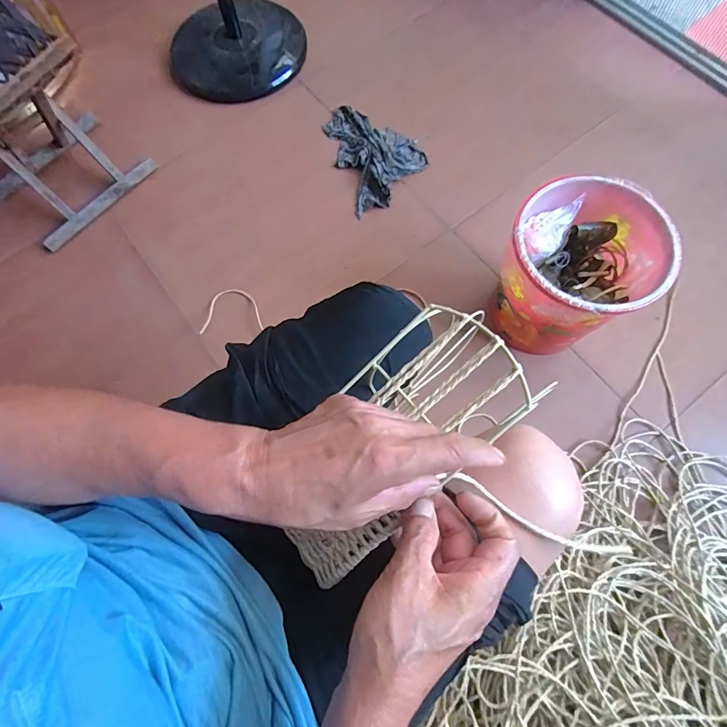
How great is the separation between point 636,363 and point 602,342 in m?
0.075

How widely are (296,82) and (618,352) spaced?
101.6 cm

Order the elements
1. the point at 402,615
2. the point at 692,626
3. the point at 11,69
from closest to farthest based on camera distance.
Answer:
the point at 402,615, the point at 692,626, the point at 11,69

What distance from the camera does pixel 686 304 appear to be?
3.001 ft

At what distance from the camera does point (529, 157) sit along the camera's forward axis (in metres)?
1.052

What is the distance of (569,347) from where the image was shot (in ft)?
2.785

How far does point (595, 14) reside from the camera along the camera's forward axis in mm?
1141

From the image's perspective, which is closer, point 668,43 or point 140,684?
point 140,684

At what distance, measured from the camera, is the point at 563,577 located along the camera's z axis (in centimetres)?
66.6

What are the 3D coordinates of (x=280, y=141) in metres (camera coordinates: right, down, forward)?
(-0.199, -0.532, 1.025)

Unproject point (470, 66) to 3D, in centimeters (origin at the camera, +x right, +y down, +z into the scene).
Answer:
(30.6, -85.4, 122.5)

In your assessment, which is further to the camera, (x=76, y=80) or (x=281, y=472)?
(x=76, y=80)

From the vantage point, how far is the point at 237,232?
0.991 metres

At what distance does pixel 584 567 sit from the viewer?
69.7cm

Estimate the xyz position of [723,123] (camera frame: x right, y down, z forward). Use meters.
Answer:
(0.861, -0.573, 1.021)

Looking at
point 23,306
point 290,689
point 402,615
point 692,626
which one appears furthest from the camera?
point 23,306

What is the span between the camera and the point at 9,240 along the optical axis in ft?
3.197

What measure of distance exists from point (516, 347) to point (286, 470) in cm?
70.1

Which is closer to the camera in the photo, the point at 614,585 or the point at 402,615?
the point at 402,615

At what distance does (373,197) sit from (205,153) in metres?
0.437

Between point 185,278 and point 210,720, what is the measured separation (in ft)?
2.746

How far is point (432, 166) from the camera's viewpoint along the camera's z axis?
1024 mm

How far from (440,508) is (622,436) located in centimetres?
63.5
